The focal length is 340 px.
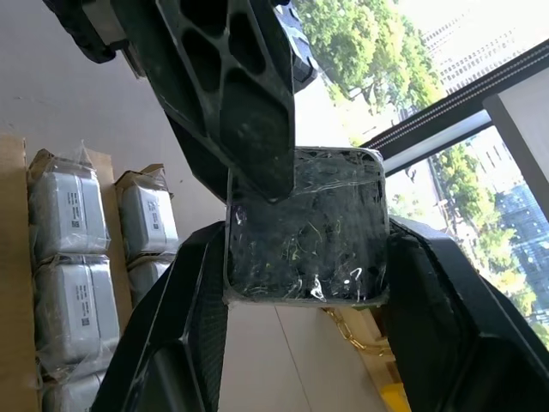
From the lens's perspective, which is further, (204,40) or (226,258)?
(226,258)

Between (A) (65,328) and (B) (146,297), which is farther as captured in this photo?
(A) (65,328)

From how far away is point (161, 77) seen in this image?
0.066m

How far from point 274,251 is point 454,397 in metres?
0.048

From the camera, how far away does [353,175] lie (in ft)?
0.311

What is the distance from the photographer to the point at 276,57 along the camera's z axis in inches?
2.77

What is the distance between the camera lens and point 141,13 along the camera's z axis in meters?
0.064

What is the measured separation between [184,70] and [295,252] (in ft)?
0.162

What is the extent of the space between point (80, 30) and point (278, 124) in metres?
0.079

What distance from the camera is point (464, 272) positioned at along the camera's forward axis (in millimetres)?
66

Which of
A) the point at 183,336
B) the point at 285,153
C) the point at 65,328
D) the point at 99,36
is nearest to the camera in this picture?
the point at 183,336

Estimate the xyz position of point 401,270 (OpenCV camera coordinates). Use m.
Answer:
(0.031, 0.016, 0.080)

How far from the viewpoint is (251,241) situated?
8.8cm

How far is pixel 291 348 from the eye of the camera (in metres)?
0.319

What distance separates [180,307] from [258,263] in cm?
2.6

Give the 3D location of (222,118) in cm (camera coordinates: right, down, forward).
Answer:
(-1.0, -1.8, 7.0)

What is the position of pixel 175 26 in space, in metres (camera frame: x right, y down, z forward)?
(-0.018, -0.033, 0.063)

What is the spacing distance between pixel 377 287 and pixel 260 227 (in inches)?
1.33

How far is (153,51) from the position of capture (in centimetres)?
6.4

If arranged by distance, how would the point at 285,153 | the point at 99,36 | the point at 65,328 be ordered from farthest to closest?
the point at 65,328
the point at 99,36
the point at 285,153

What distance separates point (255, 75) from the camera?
0.228 feet

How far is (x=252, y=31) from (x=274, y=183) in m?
0.035
